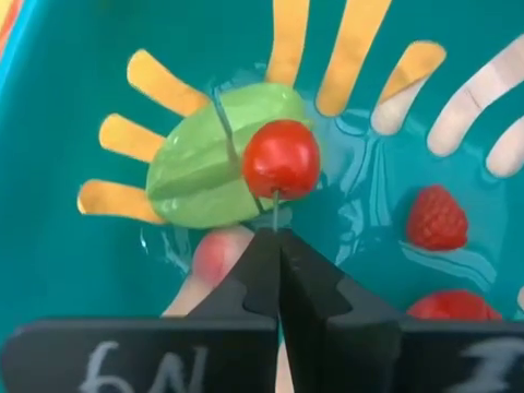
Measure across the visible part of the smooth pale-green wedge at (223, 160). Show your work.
Physical size ≈ 6.6 cm
Endpoints: (188, 227), (265, 83)
Size in the image = √((265 - 188)² + (227 - 83)²) = 163 px
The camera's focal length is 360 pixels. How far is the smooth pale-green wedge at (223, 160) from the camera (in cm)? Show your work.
Depth = focal length × physical size / size in the image = 360 × 6.6 / 163 = 14.6 cm
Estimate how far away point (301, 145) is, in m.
0.11
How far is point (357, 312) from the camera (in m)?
0.06
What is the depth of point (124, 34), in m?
0.12
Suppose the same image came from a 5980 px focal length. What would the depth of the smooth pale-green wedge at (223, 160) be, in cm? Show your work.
Depth = focal length × physical size / size in the image = 5980 × 6.6 / 163 = 242.1 cm
